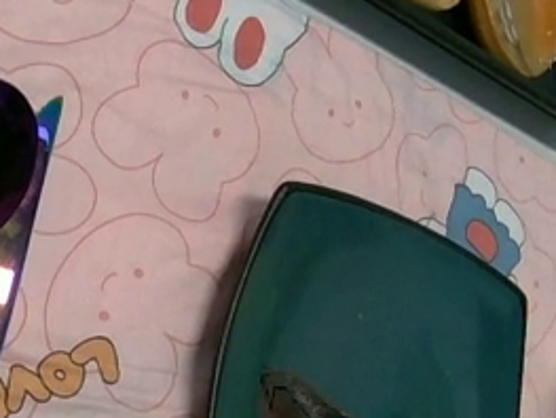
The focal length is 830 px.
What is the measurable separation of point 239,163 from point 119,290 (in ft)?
0.27

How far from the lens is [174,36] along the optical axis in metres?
0.34

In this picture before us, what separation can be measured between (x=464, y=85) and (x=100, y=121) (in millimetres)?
227

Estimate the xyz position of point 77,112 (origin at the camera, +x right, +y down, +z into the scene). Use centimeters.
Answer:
(-7.4, -3.6, 30.2)

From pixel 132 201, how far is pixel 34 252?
1.80 inches

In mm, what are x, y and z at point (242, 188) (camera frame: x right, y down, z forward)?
(-16, -8, 350)

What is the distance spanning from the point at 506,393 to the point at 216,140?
194mm

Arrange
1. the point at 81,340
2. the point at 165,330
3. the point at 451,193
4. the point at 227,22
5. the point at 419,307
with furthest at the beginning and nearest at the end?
1. the point at 451,193
2. the point at 419,307
3. the point at 227,22
4. the point at 165,330
5. the point at 81,340

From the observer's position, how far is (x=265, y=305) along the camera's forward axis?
0.33 m

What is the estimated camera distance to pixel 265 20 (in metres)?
0.38

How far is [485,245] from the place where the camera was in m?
0.46

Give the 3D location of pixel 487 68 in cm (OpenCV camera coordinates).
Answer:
(10.2, -6.9, 45.2)

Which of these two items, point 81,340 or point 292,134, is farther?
point 292,134

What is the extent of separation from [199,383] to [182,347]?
16 millimetres

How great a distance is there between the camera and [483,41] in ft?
1.52

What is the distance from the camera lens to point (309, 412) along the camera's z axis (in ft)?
0.39

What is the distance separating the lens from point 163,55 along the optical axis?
33.4 cm

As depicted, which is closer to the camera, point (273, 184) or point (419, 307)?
point (273, 184)

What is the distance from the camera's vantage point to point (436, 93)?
45.0cm

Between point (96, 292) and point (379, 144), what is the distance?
0.17 m

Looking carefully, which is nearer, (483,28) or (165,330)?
(165,330)

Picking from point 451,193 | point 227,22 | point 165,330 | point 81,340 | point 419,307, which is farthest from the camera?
point 451,193

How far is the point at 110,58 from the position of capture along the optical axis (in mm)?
317
